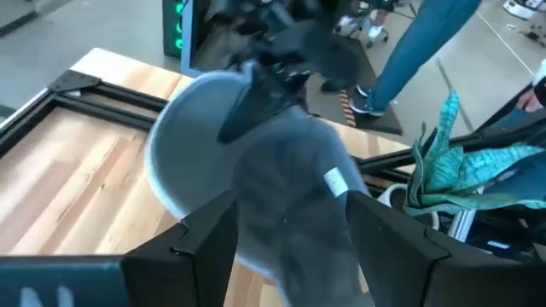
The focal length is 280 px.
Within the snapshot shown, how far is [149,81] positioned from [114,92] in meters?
0.078

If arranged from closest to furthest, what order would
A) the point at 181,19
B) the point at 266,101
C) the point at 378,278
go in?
the point at 378,278 < the point at 266,101 < the point at 181,19

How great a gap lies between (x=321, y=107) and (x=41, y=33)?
1919 mm

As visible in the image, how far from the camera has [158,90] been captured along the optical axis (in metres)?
0.549

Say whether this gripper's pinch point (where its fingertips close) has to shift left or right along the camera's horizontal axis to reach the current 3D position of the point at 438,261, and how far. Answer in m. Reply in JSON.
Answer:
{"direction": "right", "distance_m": 0.025}

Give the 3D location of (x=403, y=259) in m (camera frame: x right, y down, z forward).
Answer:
(0.033, 0.026, 0.070)

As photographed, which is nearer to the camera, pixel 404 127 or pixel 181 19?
pixel 181 19

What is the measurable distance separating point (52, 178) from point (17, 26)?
2.054 meters

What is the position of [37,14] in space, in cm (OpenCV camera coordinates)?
(-160.8, -95.2, 185.0)

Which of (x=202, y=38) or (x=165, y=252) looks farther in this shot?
(x=202, y=38)

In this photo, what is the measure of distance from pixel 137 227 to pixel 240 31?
0.975 ft

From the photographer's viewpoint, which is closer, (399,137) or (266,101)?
(266,101)

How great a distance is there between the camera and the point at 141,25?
6.788ft

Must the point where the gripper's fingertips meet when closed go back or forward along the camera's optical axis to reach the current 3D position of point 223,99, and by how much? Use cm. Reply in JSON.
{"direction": "forward", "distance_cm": 14.0}

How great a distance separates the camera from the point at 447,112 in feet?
1.267

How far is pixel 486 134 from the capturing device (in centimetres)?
39.3

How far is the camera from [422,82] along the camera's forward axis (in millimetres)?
2803

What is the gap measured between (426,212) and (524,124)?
17.5cm

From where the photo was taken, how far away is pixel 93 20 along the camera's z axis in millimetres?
1975

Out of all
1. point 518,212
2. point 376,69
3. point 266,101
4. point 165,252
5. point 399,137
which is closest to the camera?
point 165,252

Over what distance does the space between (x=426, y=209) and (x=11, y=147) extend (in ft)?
2.013

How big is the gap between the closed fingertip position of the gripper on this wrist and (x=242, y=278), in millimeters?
313

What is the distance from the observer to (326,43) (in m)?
0.200

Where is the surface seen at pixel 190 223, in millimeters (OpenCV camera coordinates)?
(-23, 18, 74)

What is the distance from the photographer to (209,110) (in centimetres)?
24.4

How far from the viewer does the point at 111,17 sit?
6.728 ft

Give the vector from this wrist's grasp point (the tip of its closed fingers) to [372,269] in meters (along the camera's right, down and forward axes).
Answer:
(0.021, 0.017, -0.023)
